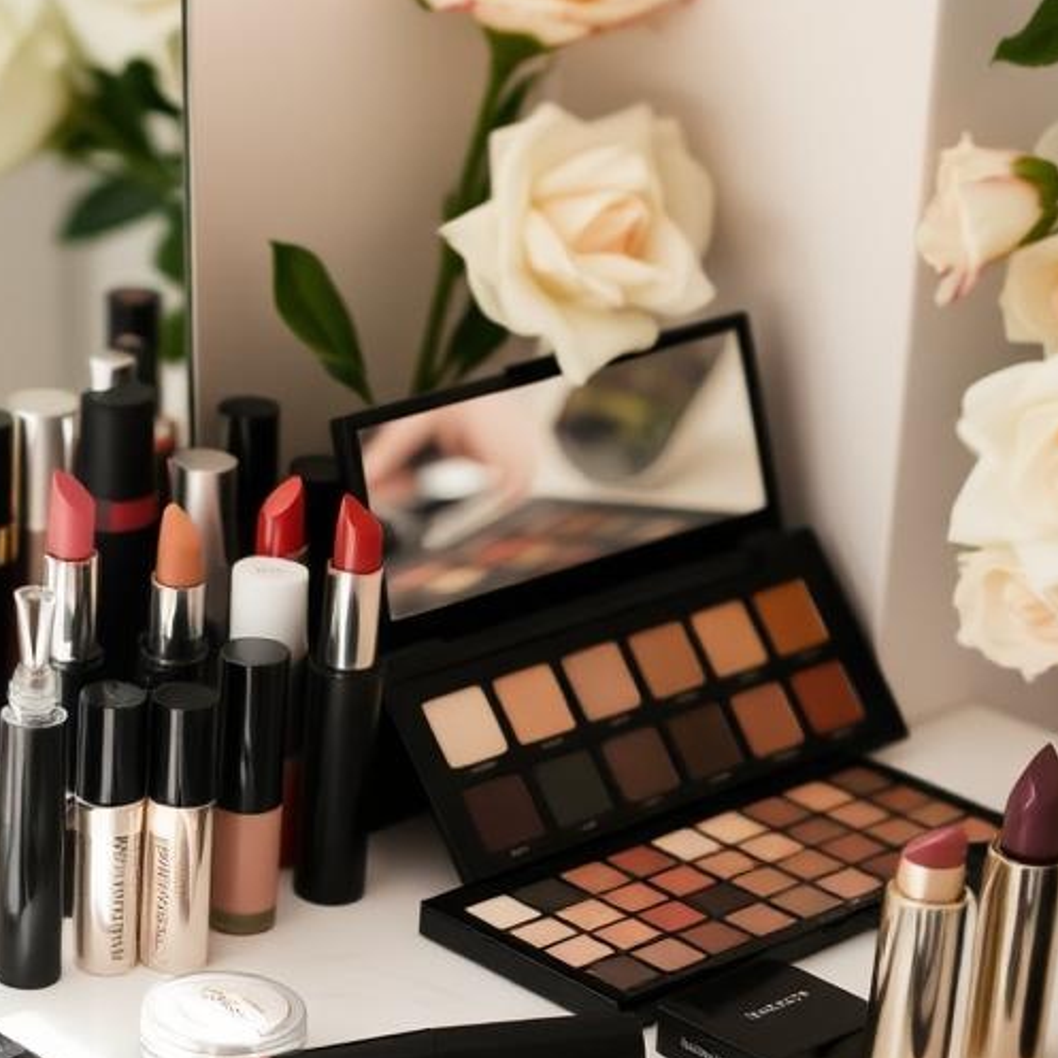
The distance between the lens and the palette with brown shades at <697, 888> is 1097 mm.
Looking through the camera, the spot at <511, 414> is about 1157 mm away.
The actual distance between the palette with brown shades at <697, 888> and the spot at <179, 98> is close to 243 mm.
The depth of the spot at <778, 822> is 1137 mm.
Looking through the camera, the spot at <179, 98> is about 1152 mm away.
